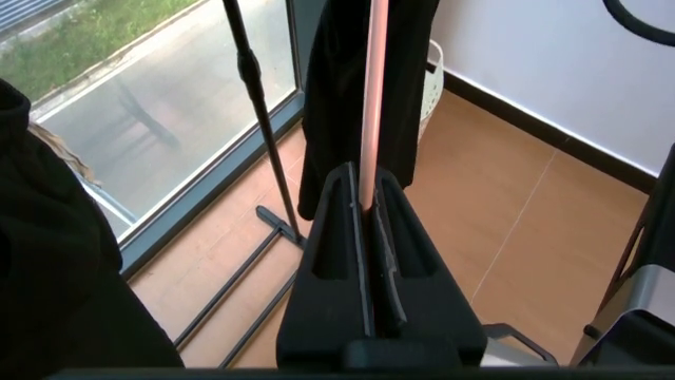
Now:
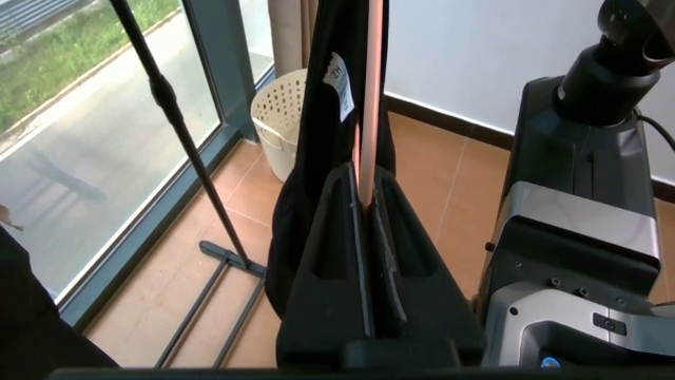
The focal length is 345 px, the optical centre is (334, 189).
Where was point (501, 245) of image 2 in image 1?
[610, 337]
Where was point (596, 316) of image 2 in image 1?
out of view
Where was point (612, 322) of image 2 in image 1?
out of view
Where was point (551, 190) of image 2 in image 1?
out of view
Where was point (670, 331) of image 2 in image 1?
out of view
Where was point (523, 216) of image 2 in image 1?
[650, 313]
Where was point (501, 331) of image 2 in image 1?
out of view
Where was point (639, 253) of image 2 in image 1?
out of view
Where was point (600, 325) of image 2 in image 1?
out of view
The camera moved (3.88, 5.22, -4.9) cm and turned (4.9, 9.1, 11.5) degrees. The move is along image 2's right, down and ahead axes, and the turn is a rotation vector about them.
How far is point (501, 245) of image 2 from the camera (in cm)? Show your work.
In image 1: (610, 337)
Lens distortion: small
With the camera's turn undone = (610, 337) rotated by (-4.9, -9.1, -11.5) degrees = (561, 305)
Disparity in x = 561 - 501 = 60 px
Pixels from centre = 561 - 334 = 227 px
Depth = (focal length * move right - pixels from centre * move ahead) / disparity = (345 * 3.88 - 227 * (-4.9)) / 60 = (1338.6 - (-1112.3)) / 60 = 2450.9 / 60 = 40.8 cm
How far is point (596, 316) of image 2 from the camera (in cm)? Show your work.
In image 1: out of view, so can't triangulate
Estimated depth ~ 33.0 cm
